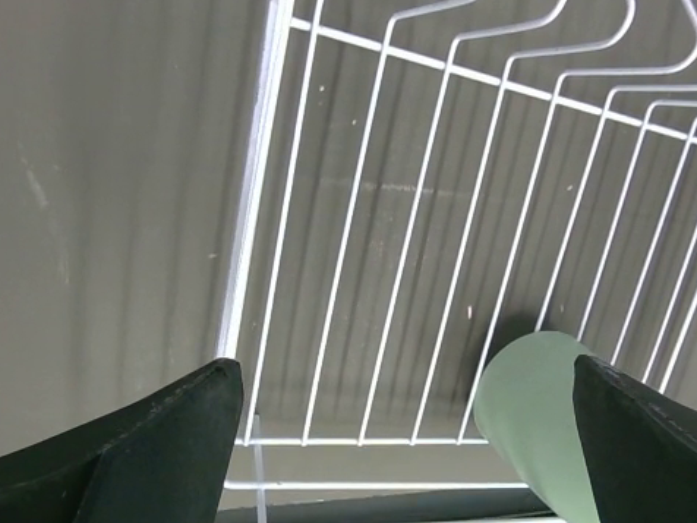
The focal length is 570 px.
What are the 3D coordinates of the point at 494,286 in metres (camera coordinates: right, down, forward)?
(0.081, 0.014, 0.310)

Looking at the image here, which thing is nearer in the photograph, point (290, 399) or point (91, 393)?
point (91, 393)

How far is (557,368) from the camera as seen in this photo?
0.28 m

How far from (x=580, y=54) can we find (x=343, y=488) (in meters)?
0.26

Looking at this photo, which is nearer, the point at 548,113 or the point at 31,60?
the point at 31,60

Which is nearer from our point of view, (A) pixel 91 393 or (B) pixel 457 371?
(A) pixel 91 393

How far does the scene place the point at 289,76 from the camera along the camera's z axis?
0.851ft

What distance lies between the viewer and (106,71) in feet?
0.81

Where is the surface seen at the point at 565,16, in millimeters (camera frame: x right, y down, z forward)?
(109, -123, 285)

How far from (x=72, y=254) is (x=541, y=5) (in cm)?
24.8

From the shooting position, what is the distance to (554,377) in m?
0.27

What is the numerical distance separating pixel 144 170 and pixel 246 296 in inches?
2.84

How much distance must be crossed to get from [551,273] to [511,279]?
2.6cm

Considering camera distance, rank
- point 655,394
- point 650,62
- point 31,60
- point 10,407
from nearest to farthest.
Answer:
point 655,394 → point 31,60 → point 10,407 → point 650,62

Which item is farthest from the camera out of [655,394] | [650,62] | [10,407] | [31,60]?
[650,62]

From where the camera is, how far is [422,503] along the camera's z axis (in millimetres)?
346

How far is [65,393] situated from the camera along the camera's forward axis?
274 millimetres

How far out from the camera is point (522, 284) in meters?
0.32

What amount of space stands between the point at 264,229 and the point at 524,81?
149 mm

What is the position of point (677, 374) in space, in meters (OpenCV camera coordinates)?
(0.226, 0.077, 0.369)

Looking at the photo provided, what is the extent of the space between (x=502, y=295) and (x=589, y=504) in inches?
4.78

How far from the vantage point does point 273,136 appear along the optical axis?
26.5cm

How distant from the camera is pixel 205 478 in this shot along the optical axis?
125mm
